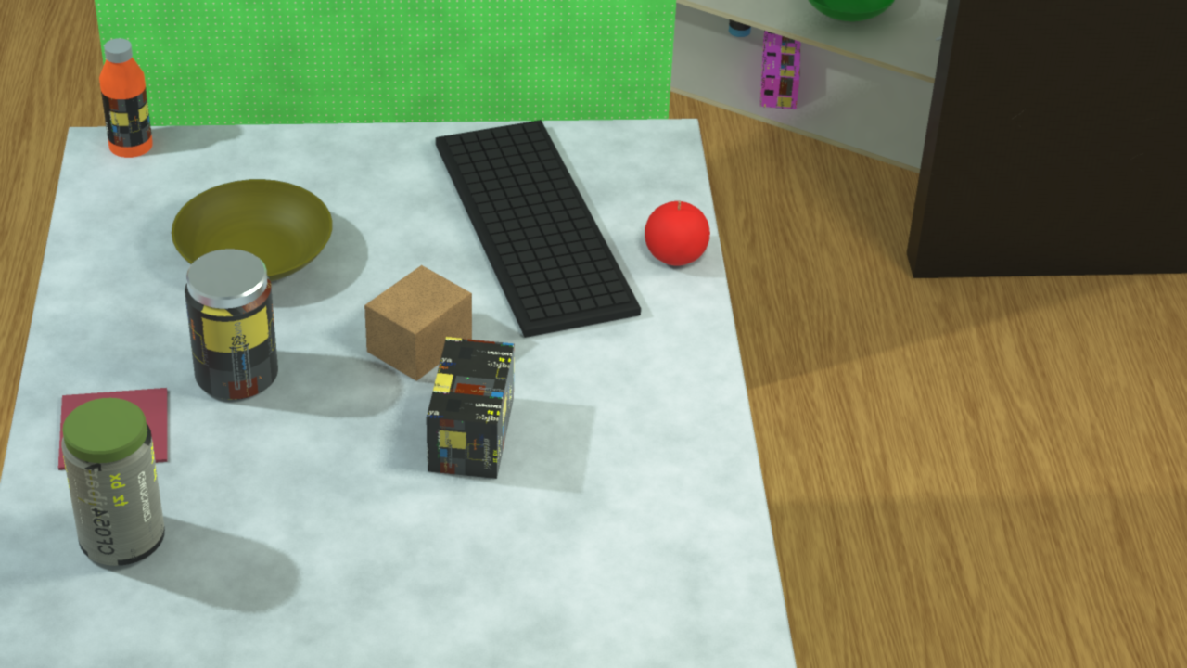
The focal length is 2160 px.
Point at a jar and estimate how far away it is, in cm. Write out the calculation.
Location: (112, 481)
Edges: (100, 398), (124, 564)
Size in pixels = sqrt((124 - 100)^2 + (564 - 398)^2) = 168 px
Real size ≈ 16.1 cm
Depth = focal length * real size / size in pixels = 2160 * 16.1 / 168 = 207.0 cm
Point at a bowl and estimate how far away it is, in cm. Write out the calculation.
Location: (255, 224)
Edges: (180, 210), (327, 242)
Size in pixels = sqrt((327 - 180)^2 + (242 - 210)^2) = 150 px
Real size ≈ 16.7 cm
Depth = focal length * real size / size in pixels = 2160 * 16.7 / 150 = 240.5 cm
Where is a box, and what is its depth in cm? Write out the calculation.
Location: (417, 321)
Edges: (373, 355), (462, 289)
Size in pixels = sqrt((462 - 373)^2 + (355 - 289)^2) = 111 px
Real size ≈ 11.6 cm
Depth = focal length * real size / size in pixels = 2160 * 11.6 / 111 = 225.7 cm
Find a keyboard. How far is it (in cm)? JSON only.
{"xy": [536, 229], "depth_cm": 239.7}
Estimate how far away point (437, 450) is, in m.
2.108
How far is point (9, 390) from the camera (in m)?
3.388
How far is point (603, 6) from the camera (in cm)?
288.4
